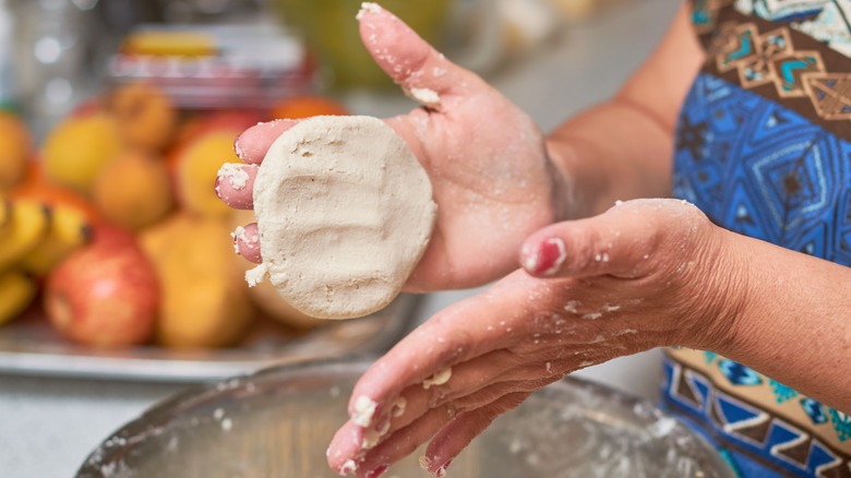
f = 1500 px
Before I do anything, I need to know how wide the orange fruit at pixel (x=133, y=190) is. 54 mm
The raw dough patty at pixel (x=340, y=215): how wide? 86 mm
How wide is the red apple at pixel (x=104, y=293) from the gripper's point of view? 73 mm
